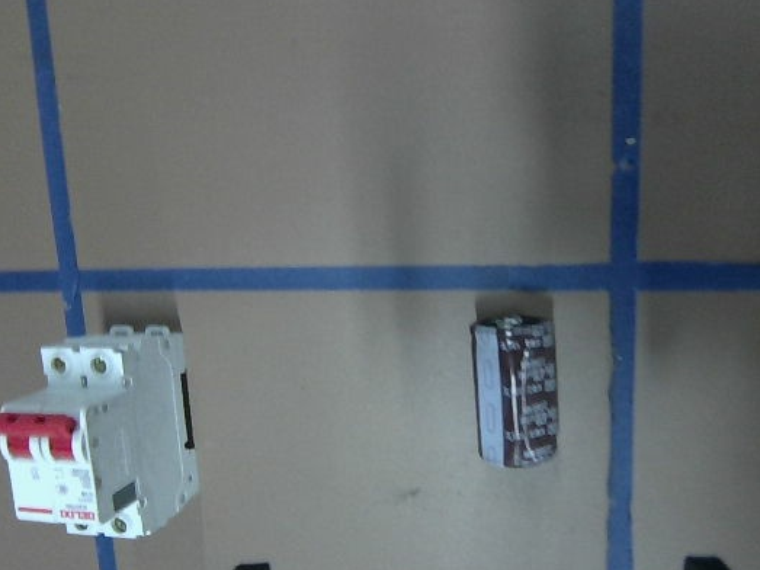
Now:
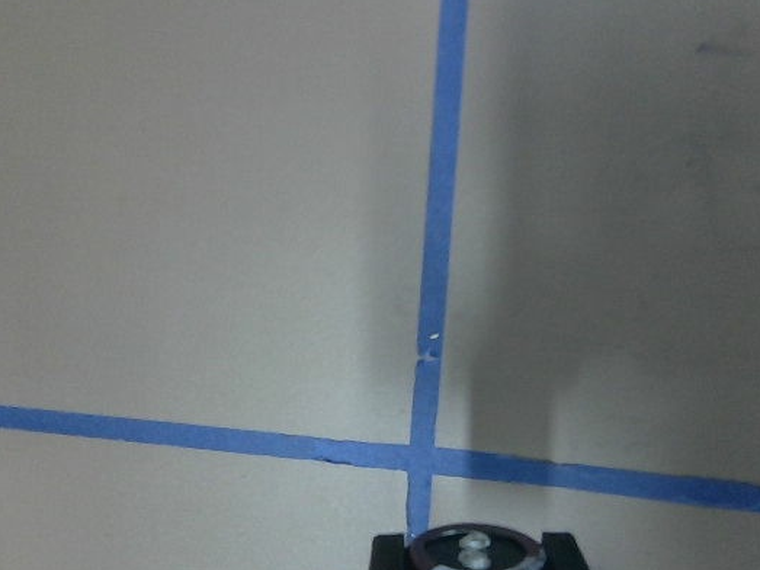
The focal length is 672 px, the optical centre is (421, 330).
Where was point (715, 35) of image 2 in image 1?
out of view
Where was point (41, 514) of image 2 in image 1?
[237, 373]
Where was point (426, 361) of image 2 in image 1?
[623, 169]
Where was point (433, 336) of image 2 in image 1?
[629, 141]
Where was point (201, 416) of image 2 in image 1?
[389, 257]
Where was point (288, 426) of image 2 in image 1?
[479, 257]
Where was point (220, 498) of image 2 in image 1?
[413, 338]
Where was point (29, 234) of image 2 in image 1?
[203, 92]
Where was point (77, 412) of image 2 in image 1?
[265, 267]
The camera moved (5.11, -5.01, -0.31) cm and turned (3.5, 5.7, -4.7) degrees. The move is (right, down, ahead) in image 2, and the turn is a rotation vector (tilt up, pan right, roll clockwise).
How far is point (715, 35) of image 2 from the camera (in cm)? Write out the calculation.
Same point in image 1: out of view, so can't triangulate
Depth by eye ≈ 23.4 cm
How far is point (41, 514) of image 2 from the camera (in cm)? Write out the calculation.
Same point in image 1: (237, 373)
Lens distortion: small
With the camera's turn undone = (237, 373) rotated by (-3.5, -5.7, 4.7) degrees = (157, 398)
Parallax in x = 157 − 41 = 116 px
Pixels from centre = 157 − 421 = -264 px
Depth = (focal length × move right − pixels from centre × move ahead) / parallax = (672 × 5.11 − (-264) × (-0.31)) / 116 = (3433.92 − 81.84) / 116 = 3352.08 / 116 = 28.9 cm
